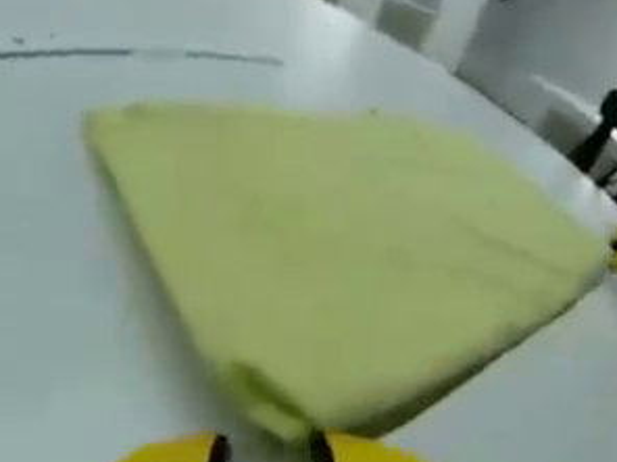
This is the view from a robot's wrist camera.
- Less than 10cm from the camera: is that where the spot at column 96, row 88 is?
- no
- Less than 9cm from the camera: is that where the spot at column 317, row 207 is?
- no
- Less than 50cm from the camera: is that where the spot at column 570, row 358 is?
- yes
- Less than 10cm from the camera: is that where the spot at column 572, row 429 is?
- no
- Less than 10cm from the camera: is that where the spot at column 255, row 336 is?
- no
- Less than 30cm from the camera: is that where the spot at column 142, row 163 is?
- yes
